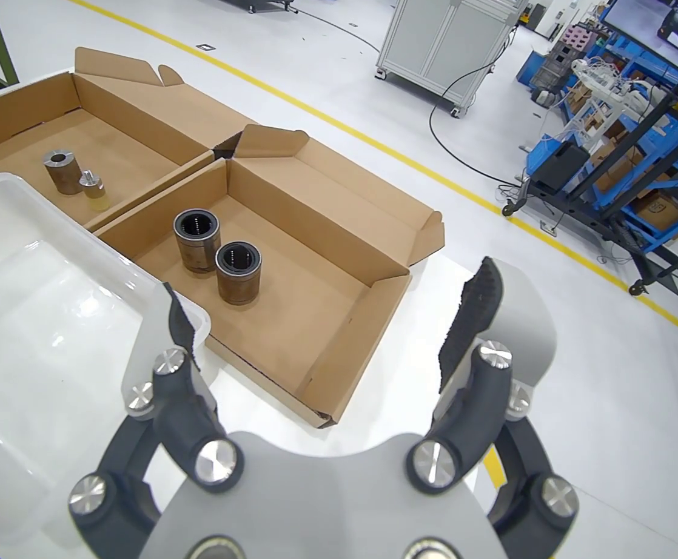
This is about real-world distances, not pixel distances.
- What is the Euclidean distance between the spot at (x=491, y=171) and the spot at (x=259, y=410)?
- ~2.31 m
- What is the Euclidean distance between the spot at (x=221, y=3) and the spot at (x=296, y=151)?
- ~3.55 m
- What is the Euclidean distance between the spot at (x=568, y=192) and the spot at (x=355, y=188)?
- ~2.01 m
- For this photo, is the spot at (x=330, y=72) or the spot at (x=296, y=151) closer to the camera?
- the spot at (x=296, y=151)
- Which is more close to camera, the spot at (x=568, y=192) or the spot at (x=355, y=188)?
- the spot at (x=355, y=188)
